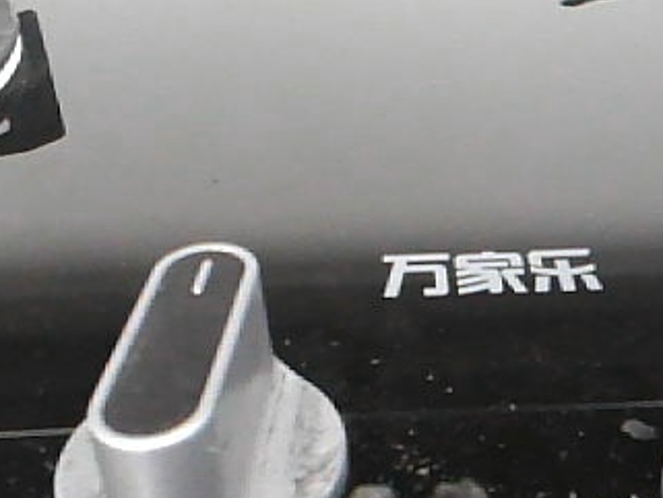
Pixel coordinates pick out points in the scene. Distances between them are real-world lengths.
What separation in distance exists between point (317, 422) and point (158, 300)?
0.031 meters

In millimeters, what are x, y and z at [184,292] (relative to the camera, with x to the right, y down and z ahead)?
(-21, 6, 149)

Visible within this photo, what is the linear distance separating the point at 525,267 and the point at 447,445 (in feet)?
0.190

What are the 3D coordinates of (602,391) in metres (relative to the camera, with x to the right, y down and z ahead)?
(0.051, 0.027, 0.187)

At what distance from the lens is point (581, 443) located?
0.176 m

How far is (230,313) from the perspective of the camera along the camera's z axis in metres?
0.144

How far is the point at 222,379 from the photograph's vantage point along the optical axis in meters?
0.133

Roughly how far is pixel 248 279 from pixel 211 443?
0.029m

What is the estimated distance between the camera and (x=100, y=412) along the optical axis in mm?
129

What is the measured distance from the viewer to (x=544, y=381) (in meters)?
0.190

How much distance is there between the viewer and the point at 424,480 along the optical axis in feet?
0.562

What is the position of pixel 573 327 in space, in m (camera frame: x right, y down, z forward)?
(0.049, 0.016, 0.203)

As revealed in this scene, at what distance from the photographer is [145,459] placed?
0.125 metres

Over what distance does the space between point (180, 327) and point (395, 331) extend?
72 mm

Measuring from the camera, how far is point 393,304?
0.700 feet

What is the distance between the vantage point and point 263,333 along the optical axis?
0.507 ft
